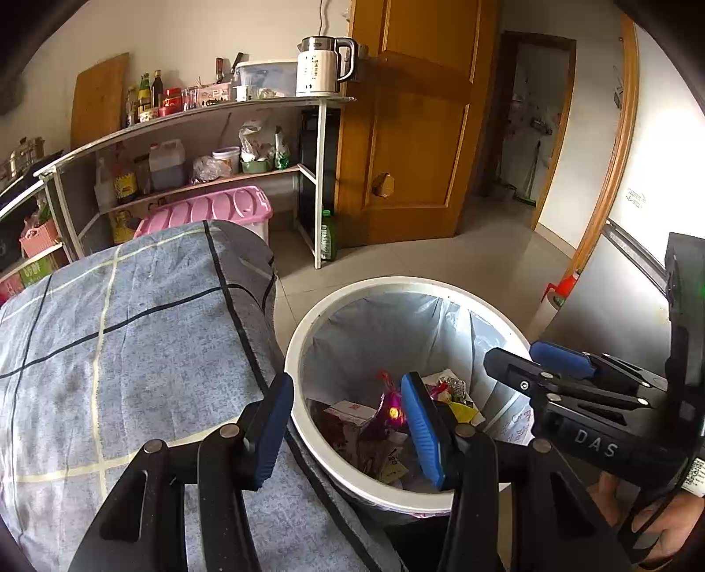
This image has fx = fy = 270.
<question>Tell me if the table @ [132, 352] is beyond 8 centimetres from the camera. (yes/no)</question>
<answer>yes</answer>
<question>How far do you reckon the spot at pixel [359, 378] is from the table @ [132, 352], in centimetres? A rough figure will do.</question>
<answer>26 centimetres</answer>
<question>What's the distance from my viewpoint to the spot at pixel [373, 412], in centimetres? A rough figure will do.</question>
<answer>26 centimetres</answer>
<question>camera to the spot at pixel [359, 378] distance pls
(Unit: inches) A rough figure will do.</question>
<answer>13 inches</answer>
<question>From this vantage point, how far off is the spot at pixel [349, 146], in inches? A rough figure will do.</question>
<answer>39 inches</answer>
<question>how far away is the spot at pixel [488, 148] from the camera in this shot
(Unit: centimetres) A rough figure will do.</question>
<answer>214 centimetres</answer>
